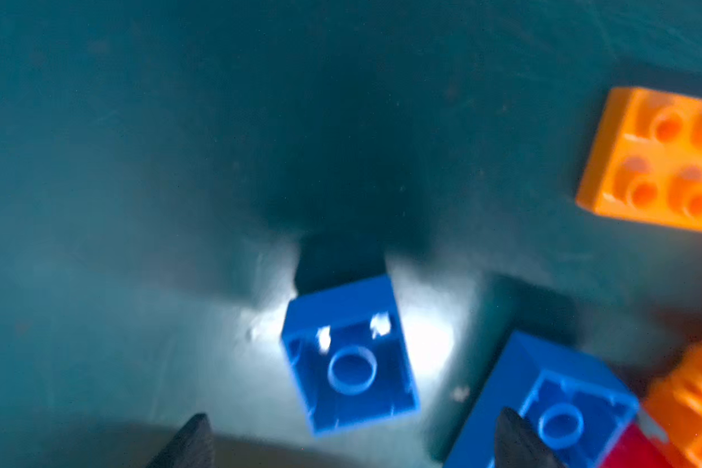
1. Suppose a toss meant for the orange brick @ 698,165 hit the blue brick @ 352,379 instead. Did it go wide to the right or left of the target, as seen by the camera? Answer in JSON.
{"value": "left"}
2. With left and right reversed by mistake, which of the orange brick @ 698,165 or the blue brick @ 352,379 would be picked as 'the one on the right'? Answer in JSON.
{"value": "the blue brick"}
